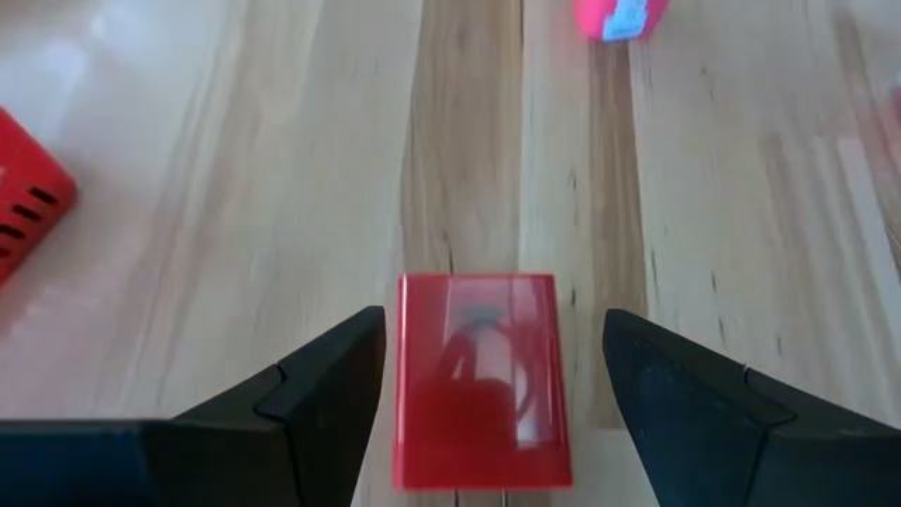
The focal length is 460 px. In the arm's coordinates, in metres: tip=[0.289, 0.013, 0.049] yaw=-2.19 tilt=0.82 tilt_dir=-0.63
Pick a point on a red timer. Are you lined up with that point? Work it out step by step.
Red timer: pixel (483, 380)
Spot straight below the gripper: (490, 352)
Gap right in the picture ≈ -0.002 m
Gap up in the picture ≈ -0.008 m
Picture right, in the arm's axes = (cos(yaw), sin(yaw)) = (cos(-2.19), sin(-2.19)) = (-0.580, -0.814)
Picture up, in the arm's axes = (-sin(yaw), cos(yaw)) = (0.814, -0.580)
Move = gap right × picture right + gap up × picture up = -0.002 × (-0.580, -0.814) + (-0.008) × (0.814, -0.580) = (-0.005, 0.006) m
Target = tip + move = (0.289, 0.013) + (-0.005, 0.006) = (0.284, 0.019) m
Distance to move = √((-0.005)² + 0.006²) = 0.008 m
Lined up (within 0.02 m)? 0.008 < 0.02, so yes
